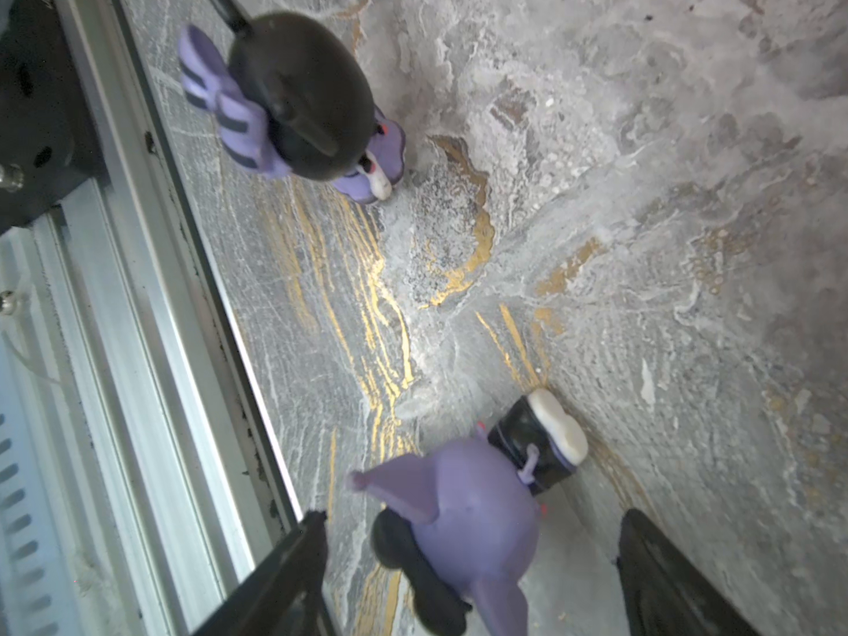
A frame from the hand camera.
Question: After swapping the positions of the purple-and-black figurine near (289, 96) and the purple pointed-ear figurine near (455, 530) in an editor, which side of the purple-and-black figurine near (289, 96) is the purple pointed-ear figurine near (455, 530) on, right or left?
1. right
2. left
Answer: 2.

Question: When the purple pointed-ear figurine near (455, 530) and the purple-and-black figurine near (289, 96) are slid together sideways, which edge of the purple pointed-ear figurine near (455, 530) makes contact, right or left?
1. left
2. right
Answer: 1.

